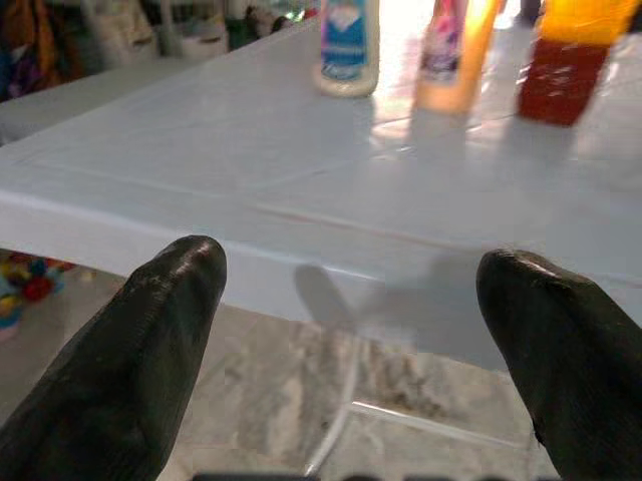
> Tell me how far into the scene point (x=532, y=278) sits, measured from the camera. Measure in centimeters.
Around 7.9 centimeters.
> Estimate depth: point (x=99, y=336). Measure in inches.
Estimated at 2.4 inches.
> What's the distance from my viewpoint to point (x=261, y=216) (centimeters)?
Close to 20.2 centimeters.
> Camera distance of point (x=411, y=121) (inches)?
12.5 inches or so.
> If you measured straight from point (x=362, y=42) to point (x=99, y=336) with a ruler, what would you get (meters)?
Roughly 0.325 meters.
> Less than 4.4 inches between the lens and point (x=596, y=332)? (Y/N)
Y
